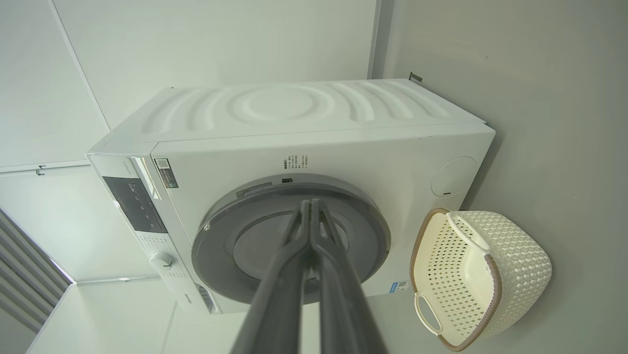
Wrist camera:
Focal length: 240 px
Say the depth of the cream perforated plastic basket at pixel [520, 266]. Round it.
14 in

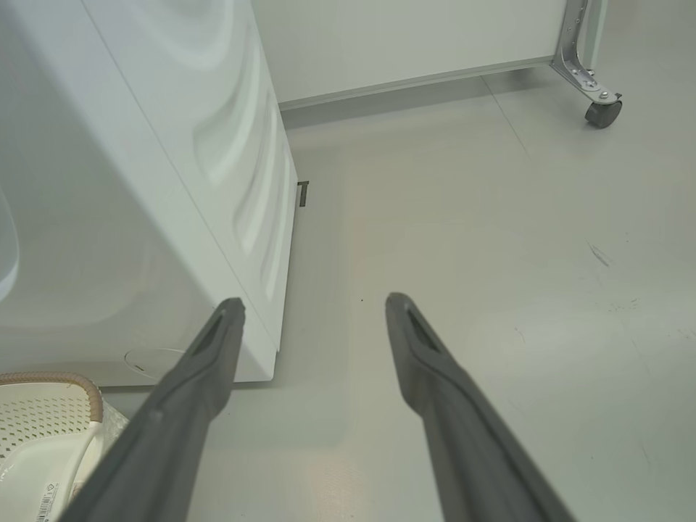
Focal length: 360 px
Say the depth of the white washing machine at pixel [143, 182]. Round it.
9 in

